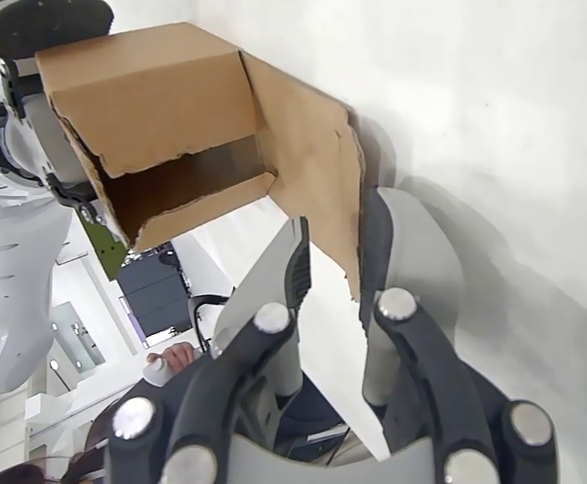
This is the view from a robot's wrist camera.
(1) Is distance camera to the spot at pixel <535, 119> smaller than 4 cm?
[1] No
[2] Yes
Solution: 1
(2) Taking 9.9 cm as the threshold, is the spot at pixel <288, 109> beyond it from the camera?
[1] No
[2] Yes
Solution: 2
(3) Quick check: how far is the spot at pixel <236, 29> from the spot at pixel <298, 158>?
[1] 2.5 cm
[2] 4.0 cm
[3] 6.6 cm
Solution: 3
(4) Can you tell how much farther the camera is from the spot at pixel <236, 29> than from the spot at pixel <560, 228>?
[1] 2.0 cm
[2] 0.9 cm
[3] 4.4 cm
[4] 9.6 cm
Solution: 4
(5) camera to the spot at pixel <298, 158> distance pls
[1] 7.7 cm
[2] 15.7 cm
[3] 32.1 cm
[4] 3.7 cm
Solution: 2
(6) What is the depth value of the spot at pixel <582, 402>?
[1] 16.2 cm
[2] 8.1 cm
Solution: 2
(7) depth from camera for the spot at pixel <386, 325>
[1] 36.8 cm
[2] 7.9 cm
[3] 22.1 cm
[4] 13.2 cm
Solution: 2
